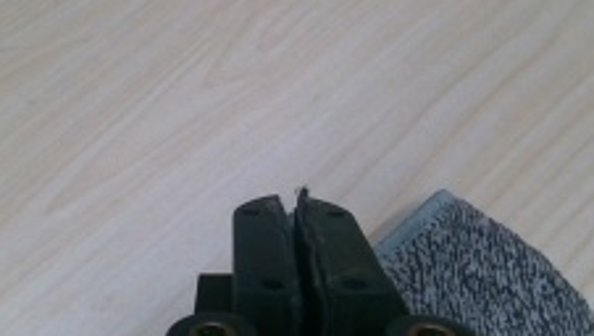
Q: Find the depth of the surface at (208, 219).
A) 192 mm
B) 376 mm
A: A
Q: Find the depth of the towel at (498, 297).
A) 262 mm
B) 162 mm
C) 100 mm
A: B
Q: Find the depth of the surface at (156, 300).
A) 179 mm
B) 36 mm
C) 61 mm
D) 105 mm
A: A
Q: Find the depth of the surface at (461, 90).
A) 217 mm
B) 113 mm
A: A
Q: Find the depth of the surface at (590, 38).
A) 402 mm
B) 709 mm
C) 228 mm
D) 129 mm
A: C
